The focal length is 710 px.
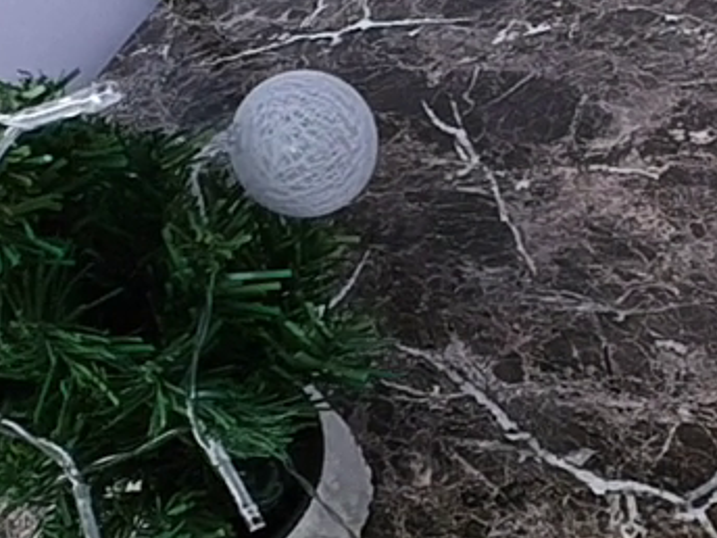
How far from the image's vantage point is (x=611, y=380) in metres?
0.32

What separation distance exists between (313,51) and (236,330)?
1.432 feet

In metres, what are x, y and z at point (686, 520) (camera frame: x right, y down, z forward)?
(0.139, 0.107, 0.268)

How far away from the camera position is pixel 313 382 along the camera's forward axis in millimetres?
209

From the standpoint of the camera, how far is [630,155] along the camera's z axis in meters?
0.38

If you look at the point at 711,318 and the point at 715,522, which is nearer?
the point at 715,522

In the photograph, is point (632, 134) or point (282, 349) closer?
point (282, 349)

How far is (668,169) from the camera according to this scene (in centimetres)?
36.7

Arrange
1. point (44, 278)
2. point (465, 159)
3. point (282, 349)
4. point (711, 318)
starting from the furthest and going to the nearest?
point (465, 159) > point (711, 318) > point (282, 349) > point (44, 278)

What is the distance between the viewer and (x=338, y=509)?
0.967ft

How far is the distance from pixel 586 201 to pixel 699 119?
0.09 metres

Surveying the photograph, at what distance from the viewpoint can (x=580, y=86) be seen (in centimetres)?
43.0

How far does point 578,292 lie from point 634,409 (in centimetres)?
7.1

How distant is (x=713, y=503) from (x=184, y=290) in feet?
0.76

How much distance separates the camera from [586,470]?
302mm

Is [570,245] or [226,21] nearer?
[570,245]

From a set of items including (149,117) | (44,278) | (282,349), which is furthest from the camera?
(149,117)

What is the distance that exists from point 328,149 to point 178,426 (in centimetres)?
10.2

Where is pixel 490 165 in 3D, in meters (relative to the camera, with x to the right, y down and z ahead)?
(0.081, -0.062, 0.427)

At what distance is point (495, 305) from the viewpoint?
1.221 ft

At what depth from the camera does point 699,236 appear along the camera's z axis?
338 mm

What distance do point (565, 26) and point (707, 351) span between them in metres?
0.26

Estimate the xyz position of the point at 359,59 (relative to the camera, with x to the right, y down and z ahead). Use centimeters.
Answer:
(0.1, -16.5, 54.9)
